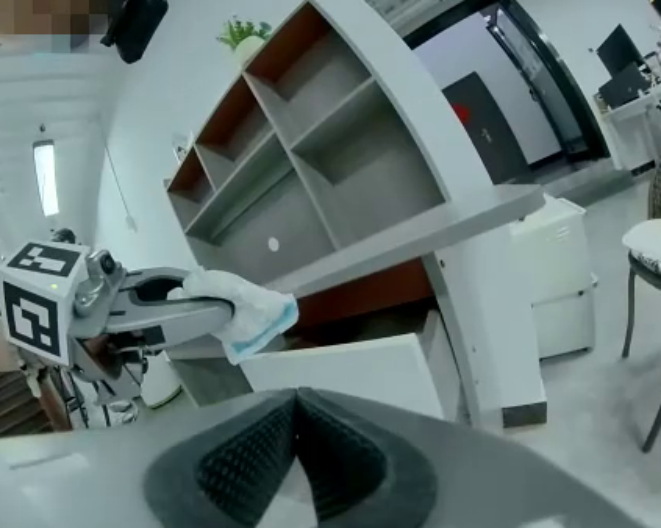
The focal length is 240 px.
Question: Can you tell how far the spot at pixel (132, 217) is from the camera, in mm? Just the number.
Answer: 1388

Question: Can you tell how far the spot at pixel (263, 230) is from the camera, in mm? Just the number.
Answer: 803

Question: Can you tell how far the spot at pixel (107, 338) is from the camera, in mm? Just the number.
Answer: 143

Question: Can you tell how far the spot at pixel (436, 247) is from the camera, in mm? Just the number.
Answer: 138

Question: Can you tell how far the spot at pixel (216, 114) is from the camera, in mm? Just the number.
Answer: 599

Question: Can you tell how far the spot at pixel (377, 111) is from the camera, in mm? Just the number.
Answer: 507

